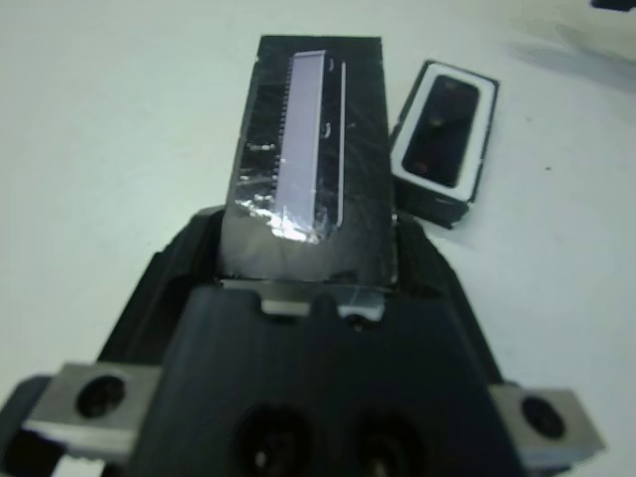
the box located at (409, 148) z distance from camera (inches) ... 5.9
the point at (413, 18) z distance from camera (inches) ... 9.9
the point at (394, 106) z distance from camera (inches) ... 7.8
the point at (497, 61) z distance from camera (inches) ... 8.9
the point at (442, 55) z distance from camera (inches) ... 9.0
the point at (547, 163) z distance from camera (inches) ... 7.0
